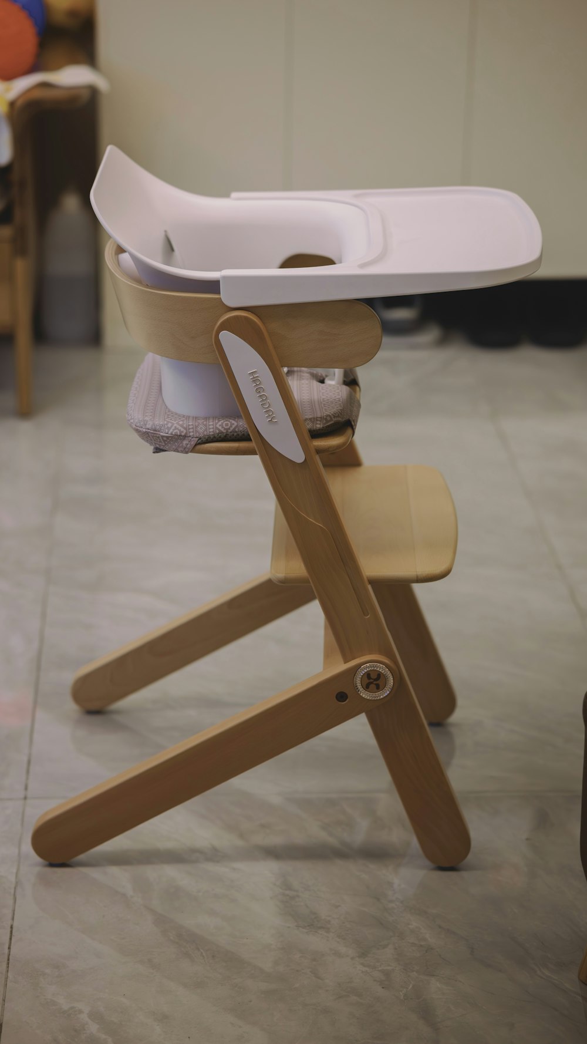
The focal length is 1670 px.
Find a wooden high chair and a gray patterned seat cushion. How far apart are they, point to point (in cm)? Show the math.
Wooden high chair: pixel (312, 559), depth ≈ 184.6 cm
Gray patterned seat cushion: pixel (233, 429), depth ≈ 184.4 cm
Gap across the image ≈ 16.9 cm
Depth gap = 184.6 - 184.4 = 0.2 cm
Straight-line distance = √(gap across the image² + depth gap²) = √(16.9² + 0.2²) = 16.9 cm
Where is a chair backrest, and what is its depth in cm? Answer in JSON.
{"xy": [281, 323], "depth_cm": 174.5}
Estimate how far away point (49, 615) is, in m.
2.539
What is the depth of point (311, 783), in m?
2.185
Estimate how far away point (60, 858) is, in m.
2.010
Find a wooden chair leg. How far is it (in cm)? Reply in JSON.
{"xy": [198, 762], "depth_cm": 192.4}
